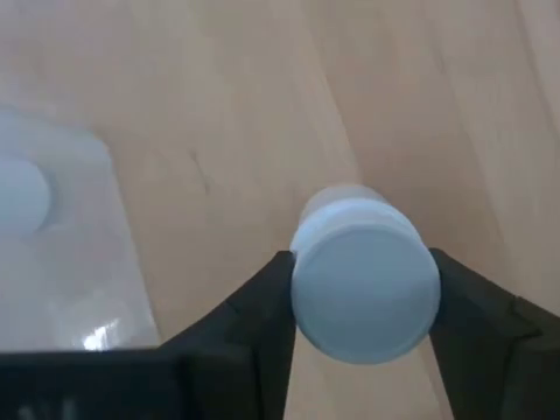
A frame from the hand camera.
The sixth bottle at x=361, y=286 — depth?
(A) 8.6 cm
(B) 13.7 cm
A
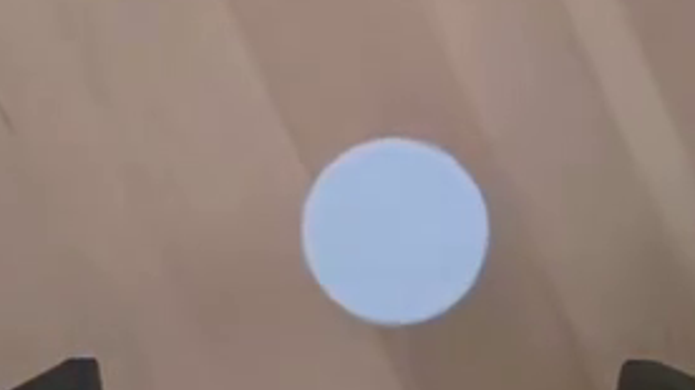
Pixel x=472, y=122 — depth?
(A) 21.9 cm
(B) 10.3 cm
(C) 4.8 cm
A
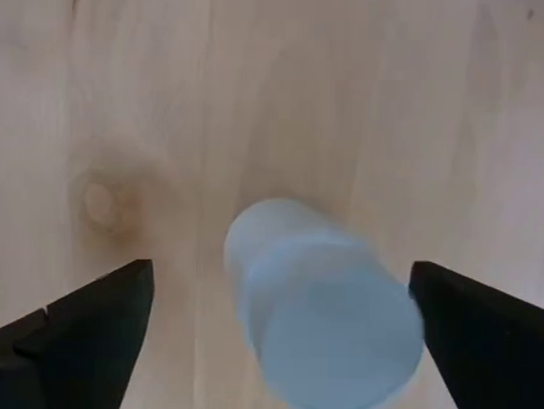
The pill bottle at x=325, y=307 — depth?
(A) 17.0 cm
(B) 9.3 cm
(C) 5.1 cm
B
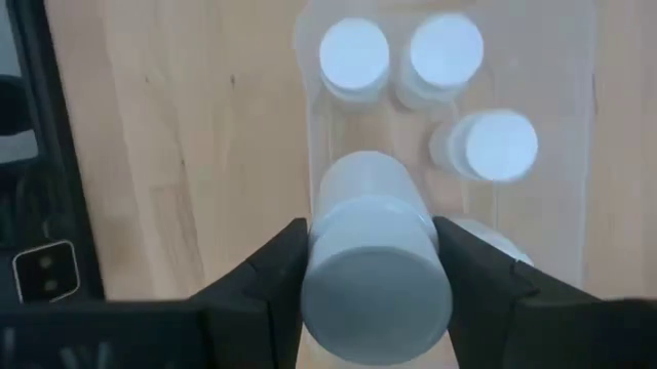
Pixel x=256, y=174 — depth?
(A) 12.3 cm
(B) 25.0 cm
B
